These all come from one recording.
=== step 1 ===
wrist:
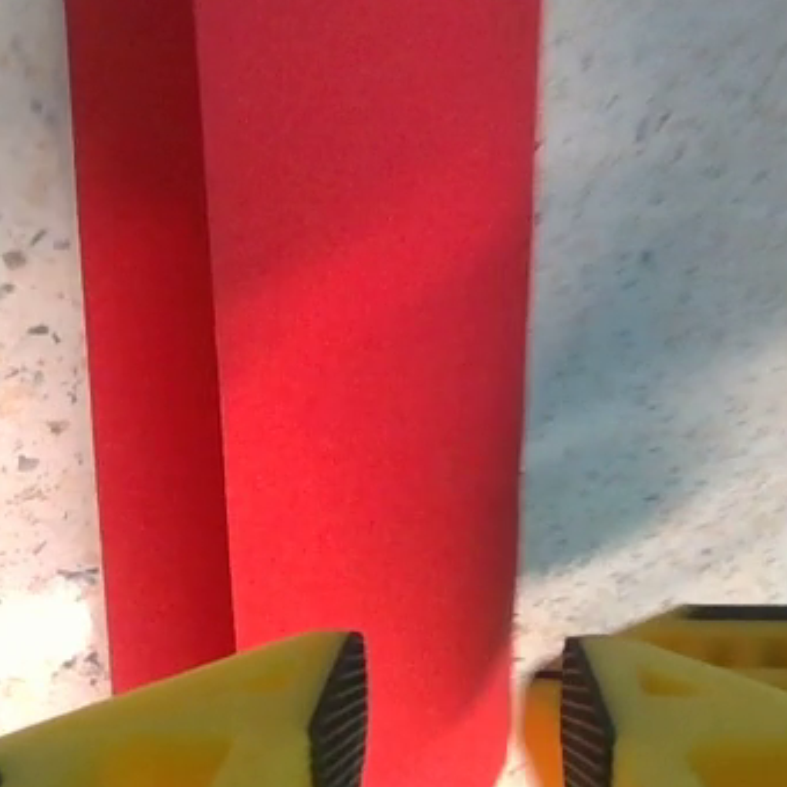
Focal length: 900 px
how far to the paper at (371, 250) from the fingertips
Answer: 9.5 centimetres.
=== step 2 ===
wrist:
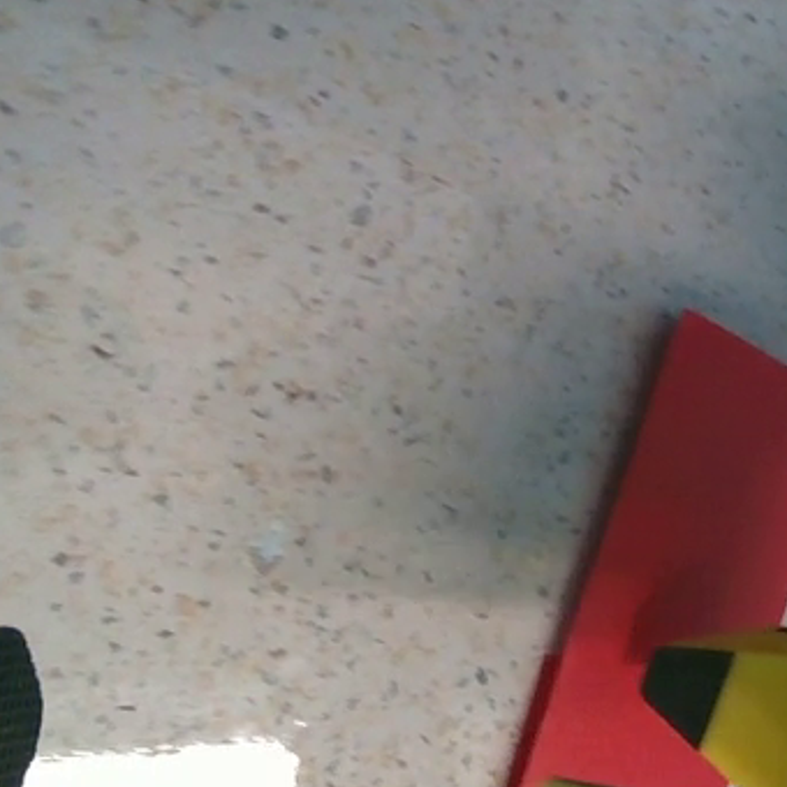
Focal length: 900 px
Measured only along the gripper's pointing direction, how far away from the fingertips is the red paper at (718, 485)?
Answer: 15.1 centimetres.
